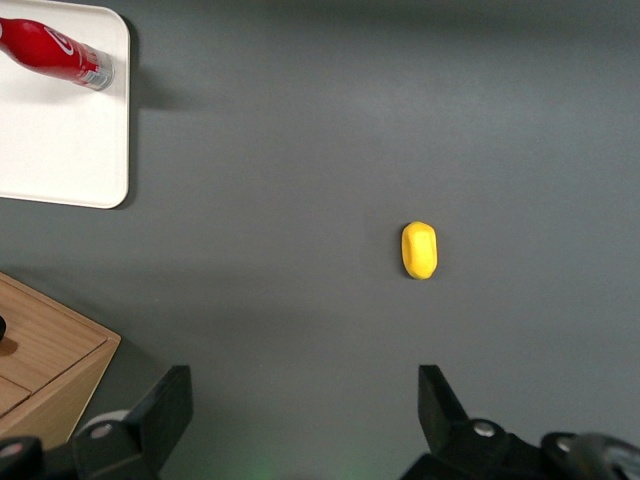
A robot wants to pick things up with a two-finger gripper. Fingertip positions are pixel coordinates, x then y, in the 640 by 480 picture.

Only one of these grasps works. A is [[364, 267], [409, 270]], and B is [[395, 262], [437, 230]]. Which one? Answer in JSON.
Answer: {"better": "B", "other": "finger_hits_object"}

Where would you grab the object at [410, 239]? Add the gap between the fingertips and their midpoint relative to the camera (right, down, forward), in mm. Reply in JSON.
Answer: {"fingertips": [[394, 250], [438, 247]], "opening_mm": 63, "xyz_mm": [132, 12, 551]}

